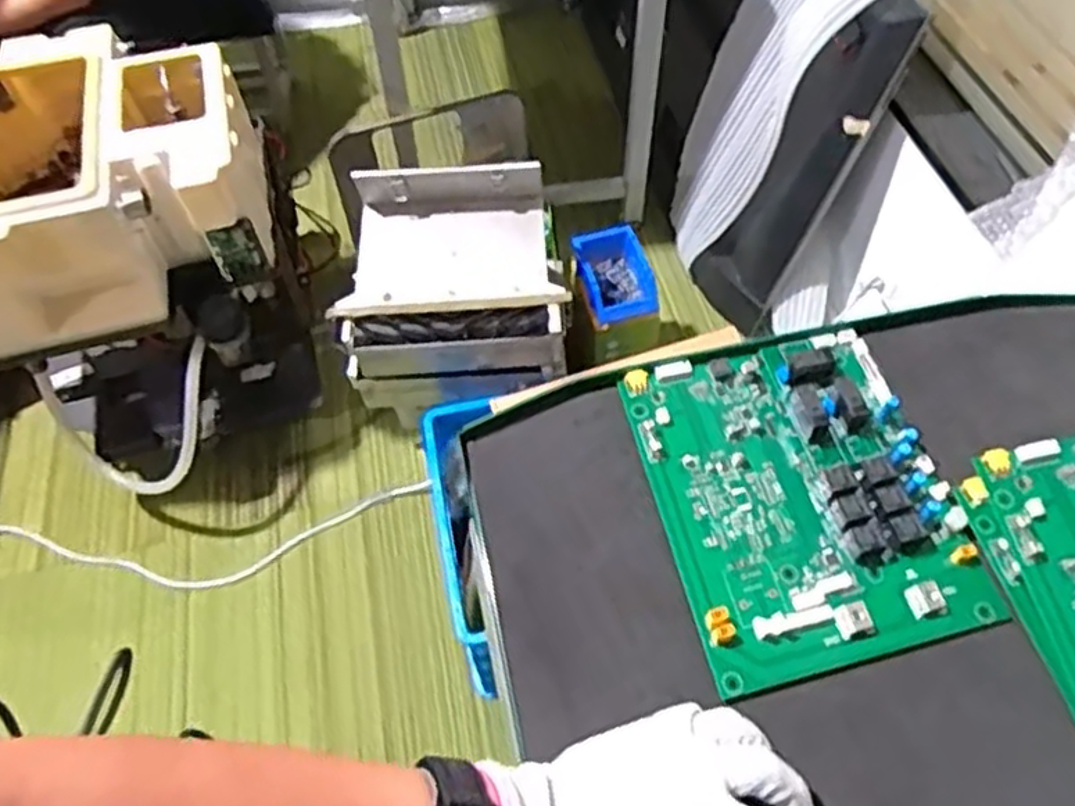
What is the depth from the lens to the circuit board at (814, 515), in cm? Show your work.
Opposite edges: (761, 346), (867, 662)
True span parallel to the image plane ≈ 20.1 cm
Span in pixels = √((867 − 761)² + (662 − 346)²) = 333 px
Focal length ≈ 870 px
Distance = focal length × true span / span in pixels = 870 × 20.1 / 333 = 52.5 cm
